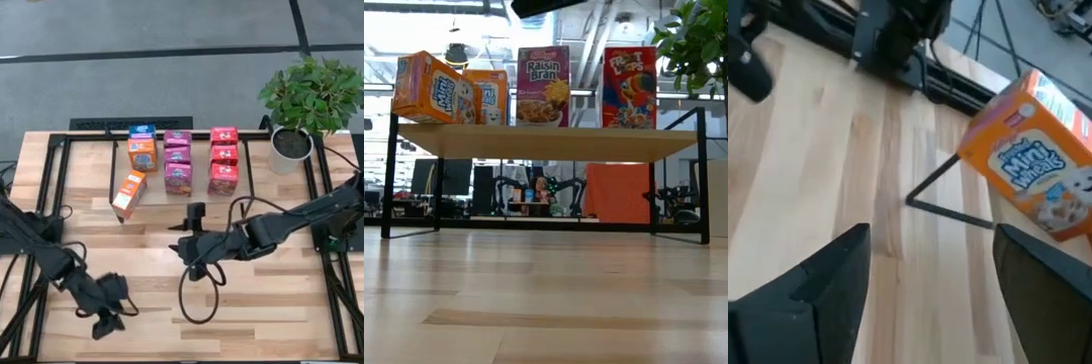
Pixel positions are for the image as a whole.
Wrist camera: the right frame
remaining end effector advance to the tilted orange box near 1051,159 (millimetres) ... 128
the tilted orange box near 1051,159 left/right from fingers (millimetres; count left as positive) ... -95
